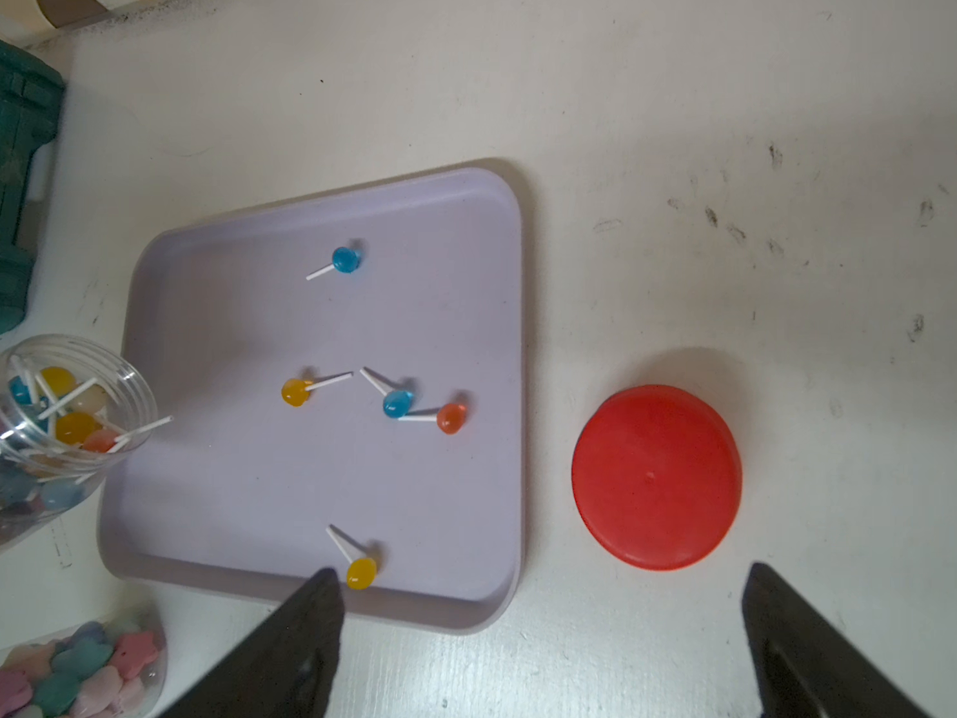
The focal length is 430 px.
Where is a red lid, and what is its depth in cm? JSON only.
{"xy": [656, 459], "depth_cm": 17.2}
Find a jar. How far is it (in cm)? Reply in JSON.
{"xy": [15, 438], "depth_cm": 20.1}
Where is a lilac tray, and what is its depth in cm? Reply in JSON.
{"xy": [226, 497], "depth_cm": 27.6}
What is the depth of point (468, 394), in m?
0.232
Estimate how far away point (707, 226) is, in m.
0.207
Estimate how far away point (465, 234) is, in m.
0.247
